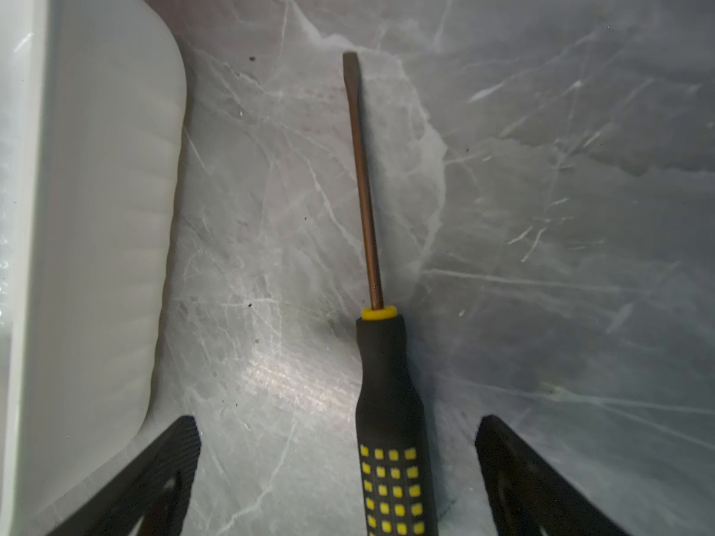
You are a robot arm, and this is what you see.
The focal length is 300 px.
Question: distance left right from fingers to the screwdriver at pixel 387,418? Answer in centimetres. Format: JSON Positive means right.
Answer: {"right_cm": 1.6}

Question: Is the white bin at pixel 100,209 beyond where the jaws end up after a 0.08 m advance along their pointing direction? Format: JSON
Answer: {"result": false}

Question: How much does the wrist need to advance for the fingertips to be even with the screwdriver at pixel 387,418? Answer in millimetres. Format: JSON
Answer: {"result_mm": 8}

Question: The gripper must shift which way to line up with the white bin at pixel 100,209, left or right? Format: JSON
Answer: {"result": "left"}

